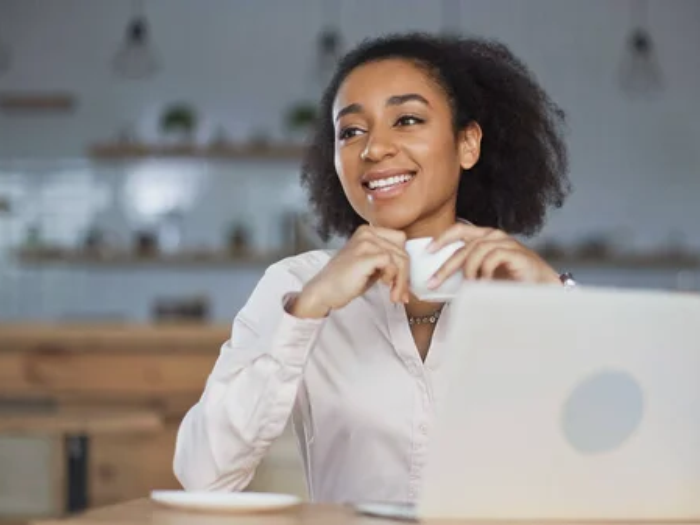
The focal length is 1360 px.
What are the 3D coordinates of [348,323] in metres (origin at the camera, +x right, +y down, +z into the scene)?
(0.00, 0.08, 1.75)

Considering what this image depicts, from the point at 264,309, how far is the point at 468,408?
0.70m

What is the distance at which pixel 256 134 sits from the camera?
704 centimetres

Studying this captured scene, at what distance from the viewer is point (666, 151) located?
7148 millimetres

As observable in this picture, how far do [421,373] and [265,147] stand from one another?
532 centimetres

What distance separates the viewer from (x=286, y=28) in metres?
7.18

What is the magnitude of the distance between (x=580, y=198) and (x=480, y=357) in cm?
633

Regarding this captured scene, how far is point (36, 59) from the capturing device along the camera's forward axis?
7195 millimetres

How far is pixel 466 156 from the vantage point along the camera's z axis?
6.14 ft

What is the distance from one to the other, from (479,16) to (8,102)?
98.2 inches

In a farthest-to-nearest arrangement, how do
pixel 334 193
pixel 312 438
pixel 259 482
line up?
pixel 259 482, pixel 334 193, pixel 312 438

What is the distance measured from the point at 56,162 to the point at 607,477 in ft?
21.0

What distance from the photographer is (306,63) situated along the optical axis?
7.14 metres

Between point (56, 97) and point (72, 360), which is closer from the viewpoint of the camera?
point (72, 360)

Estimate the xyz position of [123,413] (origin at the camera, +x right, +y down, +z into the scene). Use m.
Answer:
(-0.58, 0.39, 3.48)

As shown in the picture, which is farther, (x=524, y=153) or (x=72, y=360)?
(x=72, y=360)

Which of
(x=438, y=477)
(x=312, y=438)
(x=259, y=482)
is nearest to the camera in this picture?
(x=438, y=477)

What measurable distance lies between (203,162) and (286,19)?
87 centimetres

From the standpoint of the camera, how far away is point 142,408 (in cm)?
457

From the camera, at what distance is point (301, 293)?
4.55 ft

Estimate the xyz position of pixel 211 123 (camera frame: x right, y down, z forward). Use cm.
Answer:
(-72, -72, 712)

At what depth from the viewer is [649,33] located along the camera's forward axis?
719 centimetres

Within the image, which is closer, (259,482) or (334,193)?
(334,193)
